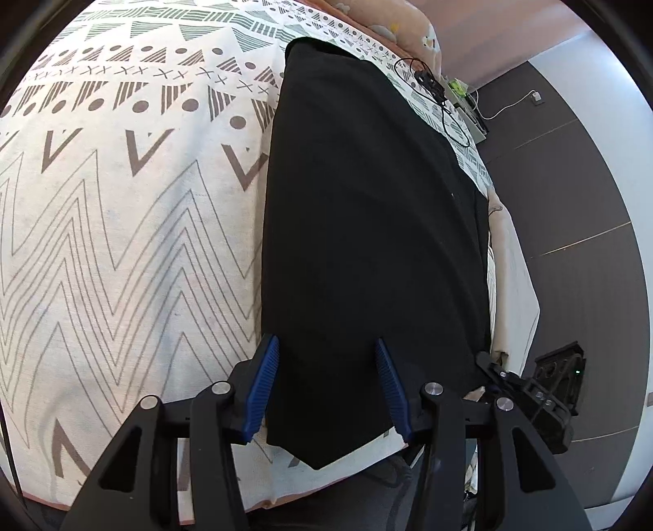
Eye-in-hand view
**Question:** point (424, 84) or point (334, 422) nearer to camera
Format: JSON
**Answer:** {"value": "point (334, 422)"}

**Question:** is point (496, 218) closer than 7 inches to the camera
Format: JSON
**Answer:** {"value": false}

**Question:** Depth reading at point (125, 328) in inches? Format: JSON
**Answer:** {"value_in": 3.7}

